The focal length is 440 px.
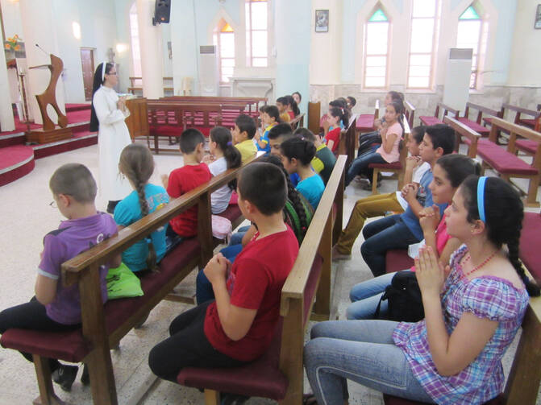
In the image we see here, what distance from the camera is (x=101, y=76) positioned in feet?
14.8

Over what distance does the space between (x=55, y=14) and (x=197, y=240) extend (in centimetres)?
1488

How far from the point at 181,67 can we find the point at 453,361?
15312mm

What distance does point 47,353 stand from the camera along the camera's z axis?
1.77 m

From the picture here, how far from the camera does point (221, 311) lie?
1.53m

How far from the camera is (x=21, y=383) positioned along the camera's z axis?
2234 millimetres

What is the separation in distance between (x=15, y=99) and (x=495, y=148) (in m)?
12.0

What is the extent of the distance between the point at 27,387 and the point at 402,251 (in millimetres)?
2225

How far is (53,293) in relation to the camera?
5.75 feet

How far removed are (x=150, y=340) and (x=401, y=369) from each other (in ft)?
5.22

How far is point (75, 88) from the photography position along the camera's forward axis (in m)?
15.3

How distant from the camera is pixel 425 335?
155 centimetres

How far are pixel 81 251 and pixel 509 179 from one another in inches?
222

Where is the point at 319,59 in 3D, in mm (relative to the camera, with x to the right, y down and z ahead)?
(1295, -3757, 11625)

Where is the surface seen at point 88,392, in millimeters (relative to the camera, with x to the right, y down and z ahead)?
(-897, 937, 2174)

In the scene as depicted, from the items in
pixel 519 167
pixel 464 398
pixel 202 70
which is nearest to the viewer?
pixel 464 398

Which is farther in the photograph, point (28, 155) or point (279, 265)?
point (28, 155)

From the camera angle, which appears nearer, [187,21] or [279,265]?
[279,265]

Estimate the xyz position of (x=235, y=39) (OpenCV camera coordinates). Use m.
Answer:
(-1.20, -5.65, 15.32)

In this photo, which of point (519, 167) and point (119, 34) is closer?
point (519, 167)

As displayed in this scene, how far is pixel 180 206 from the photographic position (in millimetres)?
2381

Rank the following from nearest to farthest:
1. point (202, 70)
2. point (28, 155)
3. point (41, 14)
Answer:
1. point (28, 155)
2. point (41, 14)
3. point (202, 70)

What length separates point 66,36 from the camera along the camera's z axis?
49.6ft
